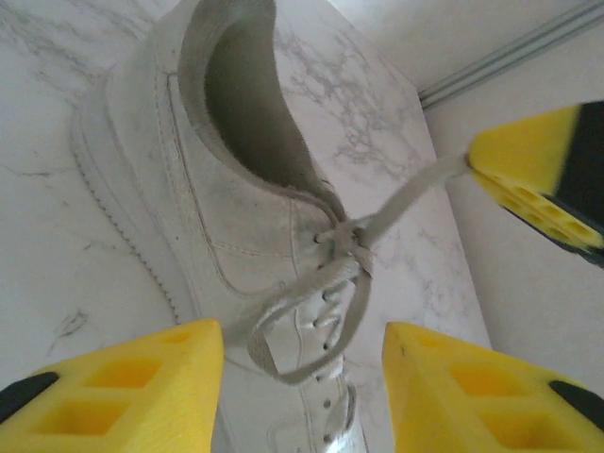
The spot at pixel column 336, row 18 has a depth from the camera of 21.0 inches.
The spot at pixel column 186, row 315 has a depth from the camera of 7.7 inches.
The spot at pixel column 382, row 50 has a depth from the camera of 25.5 inches.
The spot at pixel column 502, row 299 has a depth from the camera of 26.4 inches.
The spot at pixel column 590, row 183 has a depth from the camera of 5.2 inches.
